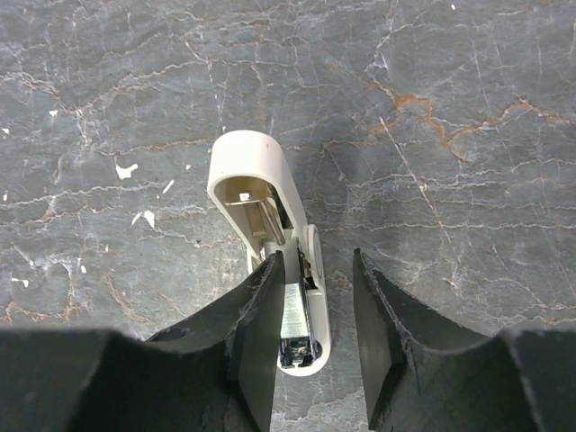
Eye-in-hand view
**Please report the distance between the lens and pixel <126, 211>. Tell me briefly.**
Depth: 19.2 centimetres.

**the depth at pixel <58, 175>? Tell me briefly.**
Depth: 19.7 centimetres.

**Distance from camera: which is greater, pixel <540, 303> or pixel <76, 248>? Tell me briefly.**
Pixel <76, 248> is farther.

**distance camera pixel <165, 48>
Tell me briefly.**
About 18.6 centimetres.

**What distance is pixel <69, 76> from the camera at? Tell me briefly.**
Pixel <69, 76> sits about 19.5 centimetres away.

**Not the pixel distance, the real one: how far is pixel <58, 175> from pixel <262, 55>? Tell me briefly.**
The distance is about 11.4 centimetres.

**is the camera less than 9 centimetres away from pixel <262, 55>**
no

